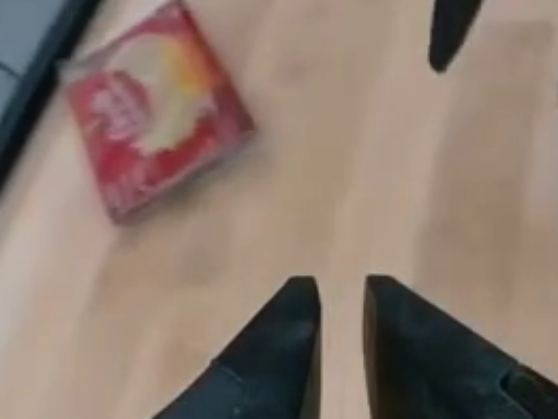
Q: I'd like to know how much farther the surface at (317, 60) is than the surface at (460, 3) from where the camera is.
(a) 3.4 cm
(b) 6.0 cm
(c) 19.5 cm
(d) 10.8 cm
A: c
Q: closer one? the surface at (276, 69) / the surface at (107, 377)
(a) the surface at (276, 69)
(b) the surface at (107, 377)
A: b
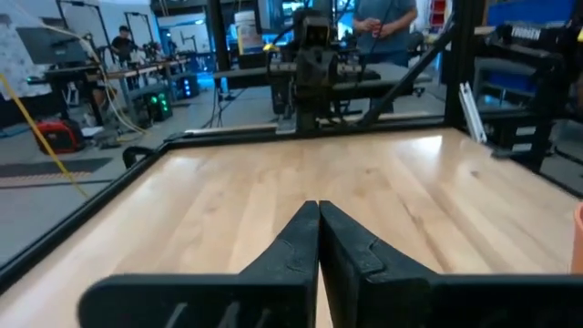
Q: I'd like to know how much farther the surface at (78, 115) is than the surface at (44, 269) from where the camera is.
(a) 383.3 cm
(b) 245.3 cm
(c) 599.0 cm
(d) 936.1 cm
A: a
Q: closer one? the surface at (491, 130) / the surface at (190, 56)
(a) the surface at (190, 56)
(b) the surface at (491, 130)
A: b
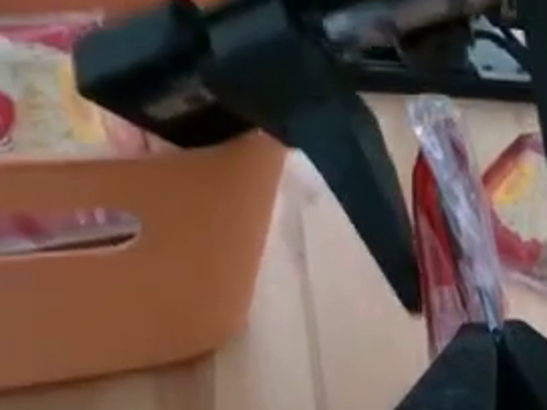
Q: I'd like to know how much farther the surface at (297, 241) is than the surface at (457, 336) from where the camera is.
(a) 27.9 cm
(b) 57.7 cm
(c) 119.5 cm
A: a
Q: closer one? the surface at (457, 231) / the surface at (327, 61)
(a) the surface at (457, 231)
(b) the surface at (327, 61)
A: a
